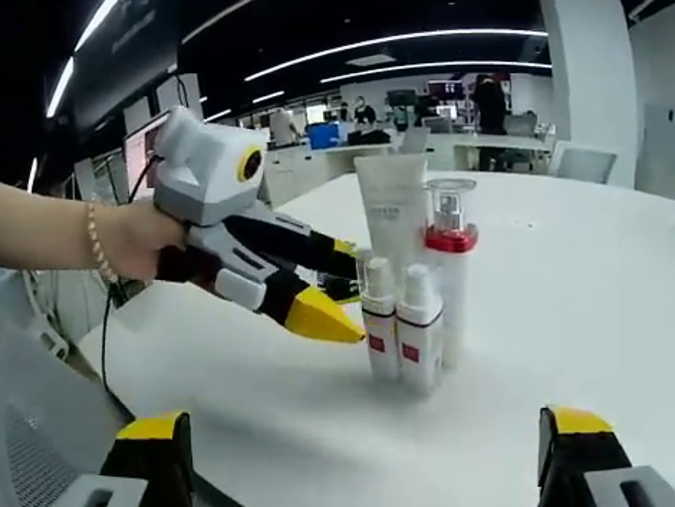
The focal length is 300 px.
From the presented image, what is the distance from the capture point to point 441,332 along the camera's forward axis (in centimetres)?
21.6

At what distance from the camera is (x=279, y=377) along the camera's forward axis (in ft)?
0.950

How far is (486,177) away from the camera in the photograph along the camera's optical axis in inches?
37.21

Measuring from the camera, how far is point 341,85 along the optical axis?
17.783ft

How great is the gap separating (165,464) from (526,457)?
0.228 m

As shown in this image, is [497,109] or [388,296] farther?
[497,109]

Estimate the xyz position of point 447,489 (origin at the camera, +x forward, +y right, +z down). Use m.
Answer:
(0.151, 0.072, 0.160)

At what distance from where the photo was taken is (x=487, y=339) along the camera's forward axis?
28.1 centimetres

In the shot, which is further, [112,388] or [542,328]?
[112,388]

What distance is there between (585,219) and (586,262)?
9.53 inches

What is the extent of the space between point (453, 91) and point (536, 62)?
2149 millimetres

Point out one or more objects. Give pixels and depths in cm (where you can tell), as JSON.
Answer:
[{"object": "white round table", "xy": [655, 352]}, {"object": "red collar", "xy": [451, 240], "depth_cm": 21.2}, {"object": "white tube", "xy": [394, 213], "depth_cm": 24.3}]

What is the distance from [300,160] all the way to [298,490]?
293.7 centimetres

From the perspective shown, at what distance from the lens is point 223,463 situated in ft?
0.652

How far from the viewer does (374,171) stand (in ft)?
0.786

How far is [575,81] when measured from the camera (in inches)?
66.57

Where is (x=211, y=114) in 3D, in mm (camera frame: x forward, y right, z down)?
(5135, -2476, -2744)

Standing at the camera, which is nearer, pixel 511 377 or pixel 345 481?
pixel 345 481
